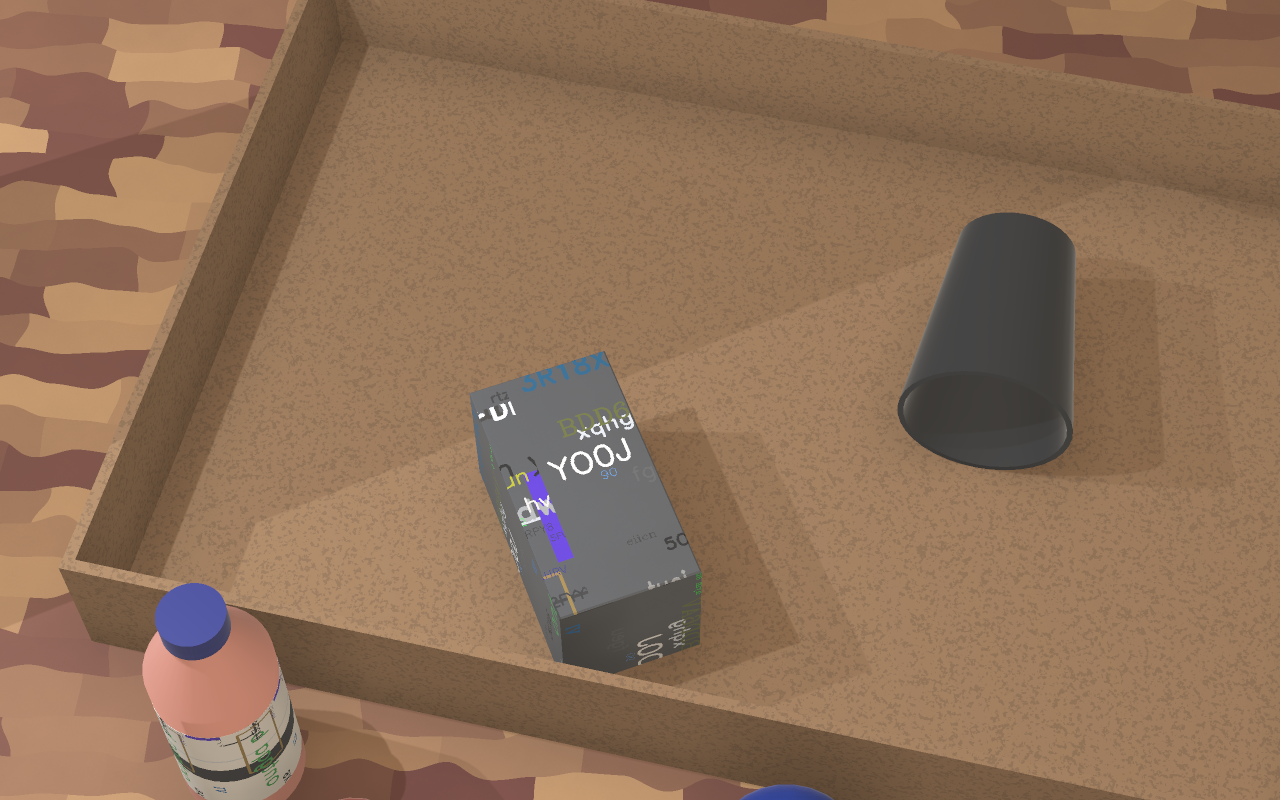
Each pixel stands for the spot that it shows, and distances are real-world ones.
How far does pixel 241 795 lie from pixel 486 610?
0.501 ft

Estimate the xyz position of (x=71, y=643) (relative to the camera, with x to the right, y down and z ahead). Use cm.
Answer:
(-27.8, 11.9, 114.5)

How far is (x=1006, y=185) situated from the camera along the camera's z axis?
128.7 cm

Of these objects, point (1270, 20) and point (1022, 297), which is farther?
point (1270, 20)

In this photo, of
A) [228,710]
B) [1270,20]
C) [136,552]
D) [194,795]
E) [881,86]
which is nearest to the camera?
[228,710]

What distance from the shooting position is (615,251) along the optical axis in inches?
49.83

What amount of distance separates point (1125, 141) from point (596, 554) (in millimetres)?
396

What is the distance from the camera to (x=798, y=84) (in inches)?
50.61

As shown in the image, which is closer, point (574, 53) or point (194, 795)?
point (194, 795)

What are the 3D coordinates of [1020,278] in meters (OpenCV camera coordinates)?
(0.188, -0.060, 1.158)

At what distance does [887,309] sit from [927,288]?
2.6 cm

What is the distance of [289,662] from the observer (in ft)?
3.64

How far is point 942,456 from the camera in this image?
119.0 centimetres

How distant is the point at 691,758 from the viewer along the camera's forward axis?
3.589ft

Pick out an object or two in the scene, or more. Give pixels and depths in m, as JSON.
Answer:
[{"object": "cup", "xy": [1000, 335], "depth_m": 1.133}, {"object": "bottle", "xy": [222, 699], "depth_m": 1.002}]

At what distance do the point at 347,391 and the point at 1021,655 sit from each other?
370 millimetres

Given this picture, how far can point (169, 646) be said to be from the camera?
0.98 meters

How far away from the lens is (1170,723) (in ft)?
3.65
